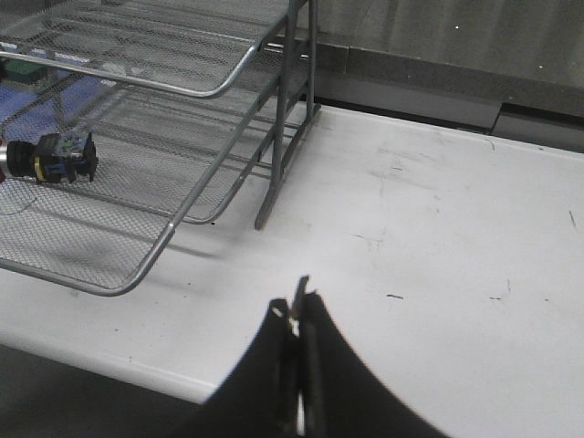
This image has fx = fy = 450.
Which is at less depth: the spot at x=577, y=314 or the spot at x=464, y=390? Pretty sure it's the spot at x=464, y=390.
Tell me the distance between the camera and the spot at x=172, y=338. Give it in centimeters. Close to 37.1 cm.
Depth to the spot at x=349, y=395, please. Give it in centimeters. The spot at x=349, y=395 sits about 7.1 cm away.
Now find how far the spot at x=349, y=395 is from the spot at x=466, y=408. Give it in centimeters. Somewhere around 32.7 cm.
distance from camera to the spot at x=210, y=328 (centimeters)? The spot at x=210, y=328 sits about 38.1 cm away.
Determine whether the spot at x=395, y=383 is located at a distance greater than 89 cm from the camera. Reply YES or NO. NO
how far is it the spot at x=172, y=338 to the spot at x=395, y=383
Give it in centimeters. It's about 18.3 cm.
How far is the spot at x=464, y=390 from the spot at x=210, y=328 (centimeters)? About 21.1 cm.
